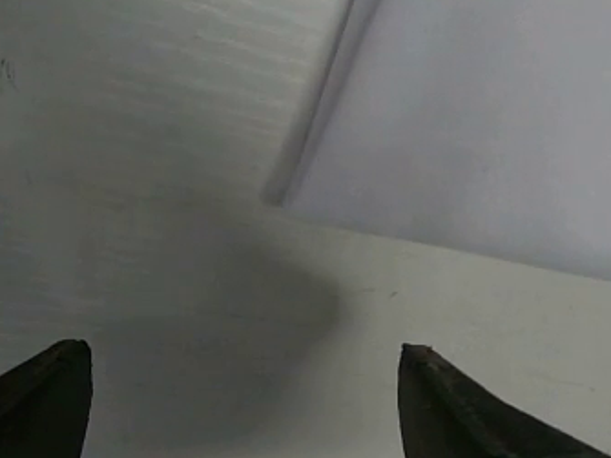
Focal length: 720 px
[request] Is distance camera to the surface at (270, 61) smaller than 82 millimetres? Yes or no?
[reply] no
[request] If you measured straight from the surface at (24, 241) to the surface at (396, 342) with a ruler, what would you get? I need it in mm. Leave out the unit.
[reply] 92
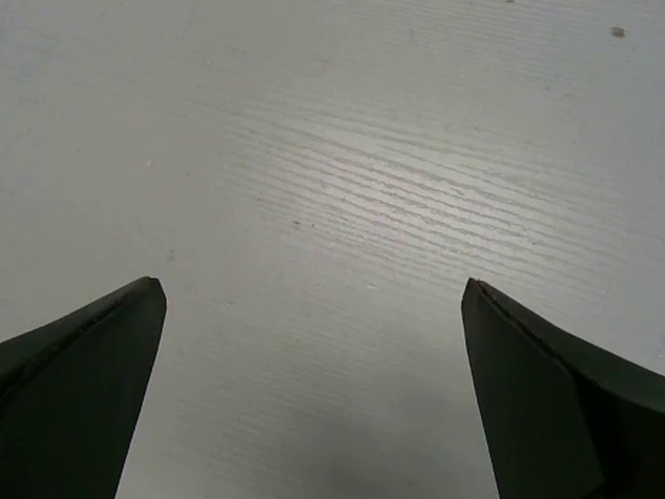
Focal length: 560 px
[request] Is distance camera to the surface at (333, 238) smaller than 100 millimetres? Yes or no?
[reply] no
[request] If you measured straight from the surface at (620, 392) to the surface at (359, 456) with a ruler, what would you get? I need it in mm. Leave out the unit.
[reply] 213
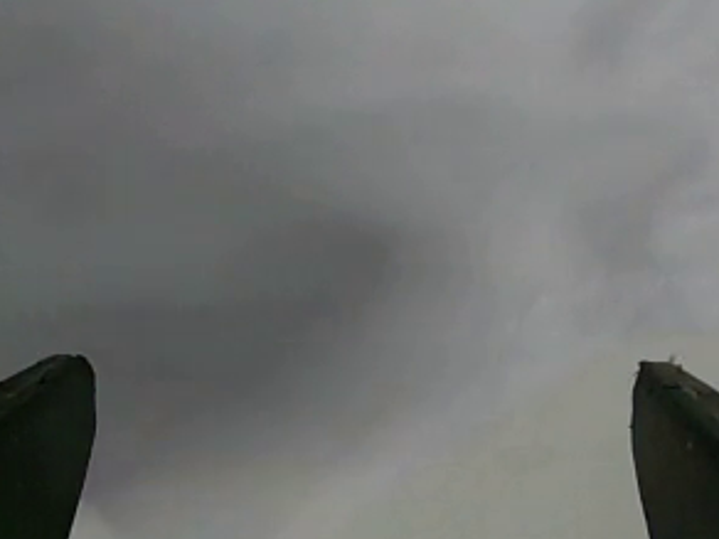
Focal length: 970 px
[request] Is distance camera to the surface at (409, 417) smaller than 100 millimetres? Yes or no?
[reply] no
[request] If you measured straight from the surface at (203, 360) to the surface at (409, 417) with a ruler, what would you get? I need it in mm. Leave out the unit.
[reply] 56
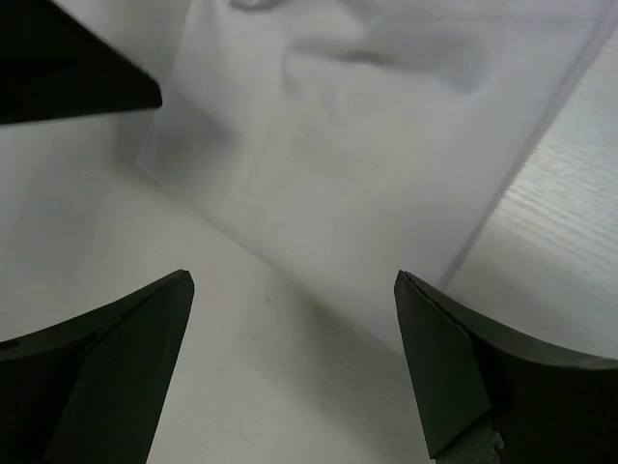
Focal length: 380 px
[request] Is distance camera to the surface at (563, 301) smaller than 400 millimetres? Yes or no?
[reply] yes
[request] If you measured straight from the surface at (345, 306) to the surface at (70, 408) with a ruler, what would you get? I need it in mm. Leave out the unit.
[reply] 167
